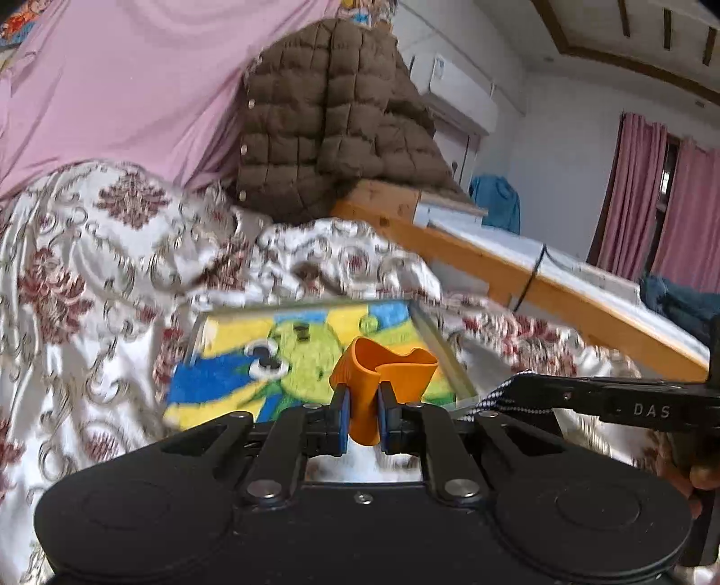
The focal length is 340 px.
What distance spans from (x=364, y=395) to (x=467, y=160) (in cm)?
245.3

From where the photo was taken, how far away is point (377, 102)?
749mm

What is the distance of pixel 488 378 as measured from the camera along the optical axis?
1.512ft

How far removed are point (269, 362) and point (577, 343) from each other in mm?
478

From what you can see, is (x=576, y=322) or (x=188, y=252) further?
(x=188, y=252)

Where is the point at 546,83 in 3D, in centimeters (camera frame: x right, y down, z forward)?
(169.2, -209.7, 225.5)

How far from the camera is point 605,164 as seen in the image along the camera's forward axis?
6.921ft

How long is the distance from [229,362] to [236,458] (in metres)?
0.411

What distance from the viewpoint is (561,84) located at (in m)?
2.170

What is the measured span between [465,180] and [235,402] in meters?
2.342

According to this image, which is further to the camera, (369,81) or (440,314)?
(369,81)

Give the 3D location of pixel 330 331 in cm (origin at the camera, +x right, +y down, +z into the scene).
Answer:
(-5.4, 3.4, 52.6)

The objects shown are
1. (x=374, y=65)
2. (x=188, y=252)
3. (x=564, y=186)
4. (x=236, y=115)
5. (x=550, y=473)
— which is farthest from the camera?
(x=564, y=186)

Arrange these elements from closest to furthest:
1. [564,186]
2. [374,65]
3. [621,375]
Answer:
[621,375]
[374,65]
[564,186]

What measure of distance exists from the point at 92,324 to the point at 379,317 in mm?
485

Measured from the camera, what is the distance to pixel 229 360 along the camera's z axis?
45.2 centimetres

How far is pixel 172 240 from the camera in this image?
57.1cm

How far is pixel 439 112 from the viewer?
1693 mm

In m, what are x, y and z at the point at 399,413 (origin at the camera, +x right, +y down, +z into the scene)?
(0.011, 0.034, 0.107)

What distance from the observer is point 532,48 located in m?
1.898

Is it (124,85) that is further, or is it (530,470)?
(124,85)

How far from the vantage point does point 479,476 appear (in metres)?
0.062

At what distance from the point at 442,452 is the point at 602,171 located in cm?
311.7
